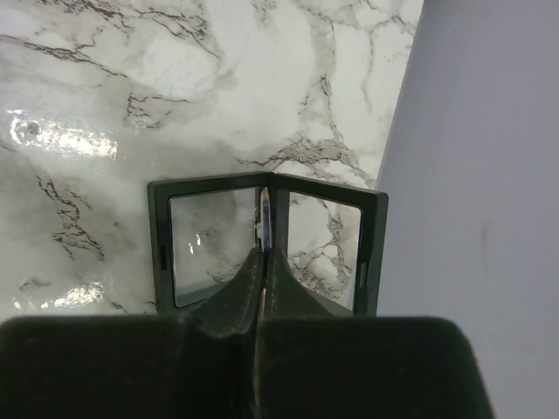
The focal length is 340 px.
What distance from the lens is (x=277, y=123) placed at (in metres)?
0.198

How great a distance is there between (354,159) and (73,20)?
0.185 meters

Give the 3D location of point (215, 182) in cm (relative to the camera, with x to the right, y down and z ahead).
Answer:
(-3.3, -1.4, 16.8)

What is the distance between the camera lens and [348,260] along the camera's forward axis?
10.82 inches

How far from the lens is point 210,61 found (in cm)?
16.4

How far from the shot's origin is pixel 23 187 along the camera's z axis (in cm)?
12.6

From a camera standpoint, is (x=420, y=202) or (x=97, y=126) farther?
(x=420, y=202)

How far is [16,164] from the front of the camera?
0.123 metres

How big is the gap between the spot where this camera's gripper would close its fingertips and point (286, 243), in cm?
5.1

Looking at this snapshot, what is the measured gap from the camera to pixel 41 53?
4.78 inches

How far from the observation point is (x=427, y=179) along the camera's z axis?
0.297 metres

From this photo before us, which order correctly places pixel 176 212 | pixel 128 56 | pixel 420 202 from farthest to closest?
pixel 420 202 > pixel 176 212 > pixel 128 56

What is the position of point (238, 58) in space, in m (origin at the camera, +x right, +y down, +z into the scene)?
(-0.022, -0.078, 0.173)

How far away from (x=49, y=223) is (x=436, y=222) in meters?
0.269

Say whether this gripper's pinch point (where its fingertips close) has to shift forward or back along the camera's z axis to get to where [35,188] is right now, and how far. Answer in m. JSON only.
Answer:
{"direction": "back", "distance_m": 0.021}

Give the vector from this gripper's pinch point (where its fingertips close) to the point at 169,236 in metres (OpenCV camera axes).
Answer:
(-0.046, -0.008, 0.011)

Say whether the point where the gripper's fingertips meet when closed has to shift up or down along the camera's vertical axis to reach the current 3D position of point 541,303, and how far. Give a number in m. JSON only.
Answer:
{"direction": "down", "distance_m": 0.043}

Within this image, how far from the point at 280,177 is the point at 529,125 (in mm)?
199

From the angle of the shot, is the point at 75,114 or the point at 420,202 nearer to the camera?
the point at 75,114

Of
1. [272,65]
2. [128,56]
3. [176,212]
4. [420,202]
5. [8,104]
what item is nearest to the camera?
[8,104]

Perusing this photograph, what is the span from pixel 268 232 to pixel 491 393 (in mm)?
210

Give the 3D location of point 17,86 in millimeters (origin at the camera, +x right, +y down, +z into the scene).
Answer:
(-93, -44, 119)

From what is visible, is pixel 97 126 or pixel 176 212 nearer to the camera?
pixel 97 126

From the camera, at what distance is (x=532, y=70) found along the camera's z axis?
0.827 ft

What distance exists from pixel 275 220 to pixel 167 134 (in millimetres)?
71

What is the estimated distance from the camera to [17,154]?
0.123m

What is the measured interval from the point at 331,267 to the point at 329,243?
2.1 centimetres
